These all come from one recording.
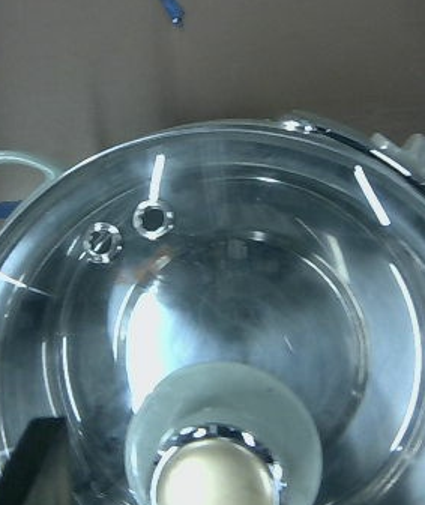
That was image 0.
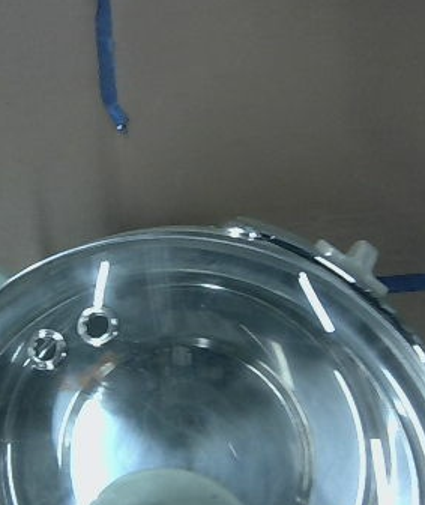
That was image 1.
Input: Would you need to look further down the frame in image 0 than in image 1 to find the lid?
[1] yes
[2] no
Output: 2
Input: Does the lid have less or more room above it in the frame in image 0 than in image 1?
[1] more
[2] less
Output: 2
